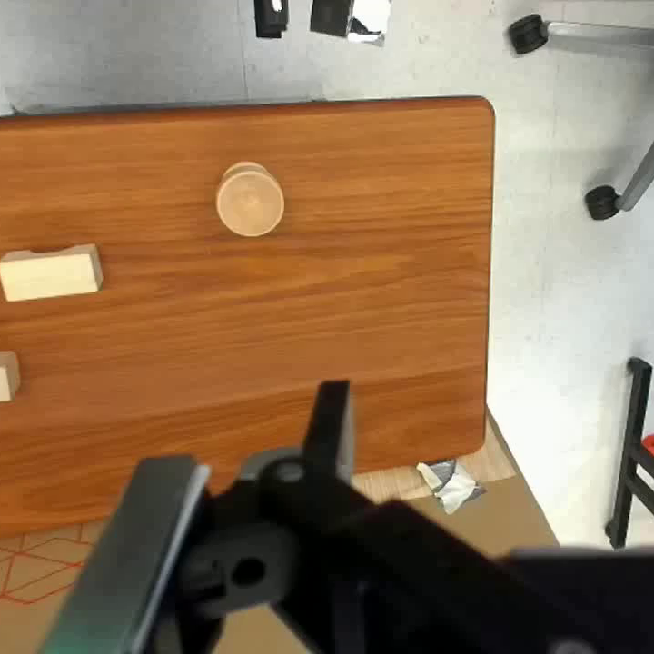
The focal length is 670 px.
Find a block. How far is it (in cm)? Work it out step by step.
Pixel: (41, 275)
Edge pixels: (47, 253), (52, 296)
Size in the image = sqrt((52 - 47)^2 + (296 - 253)^2) = 43 px
Actual size: about 3.1 cm
Distance = focal length * actual size / size in the image = 670 * 3.1 / 43 = 48.3 cm
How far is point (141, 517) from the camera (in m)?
0.10
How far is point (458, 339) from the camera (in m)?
0.60
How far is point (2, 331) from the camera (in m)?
0.50
